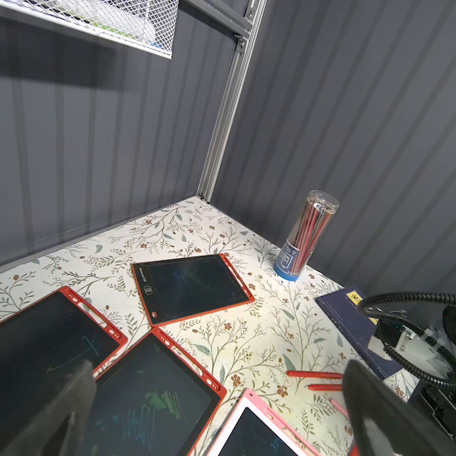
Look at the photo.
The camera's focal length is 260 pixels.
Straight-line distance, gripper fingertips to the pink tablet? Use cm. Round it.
32cm.
